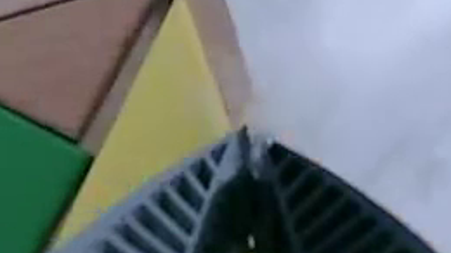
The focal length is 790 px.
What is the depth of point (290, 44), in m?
0.14
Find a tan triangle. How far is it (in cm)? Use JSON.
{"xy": [45, 61], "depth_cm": 12.9}
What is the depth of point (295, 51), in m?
0.14
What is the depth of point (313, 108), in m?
0.14
